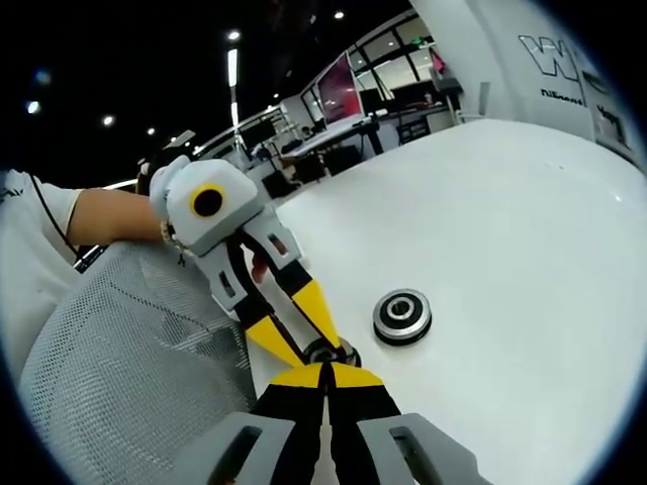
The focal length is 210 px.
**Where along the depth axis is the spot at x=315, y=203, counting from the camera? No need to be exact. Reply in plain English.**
Along the camera's viewing axis, the spot at x=315, y=203 is 43 cm out.

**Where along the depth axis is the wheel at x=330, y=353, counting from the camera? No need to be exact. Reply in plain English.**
Along the camera's viewing axis, the wheel at x=330, y=353 is 14 cm out.

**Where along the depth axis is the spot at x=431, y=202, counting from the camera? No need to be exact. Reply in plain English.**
Along the camera's viewing axis, the spot at x=431, y=202 is 26 cm out.

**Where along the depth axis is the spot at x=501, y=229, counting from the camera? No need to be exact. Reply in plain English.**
Along the camera's viewing axis, the spot at x=501, y=229 is 17 cm out.

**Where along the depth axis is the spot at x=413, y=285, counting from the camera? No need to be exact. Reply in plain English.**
Along the camera's viewing axis, the spot at x=413, y=285 is 17 cm out.

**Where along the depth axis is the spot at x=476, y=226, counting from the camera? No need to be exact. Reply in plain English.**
Along the camera's viewing axis, the spot at x=476, y=226 is 19 cm out.

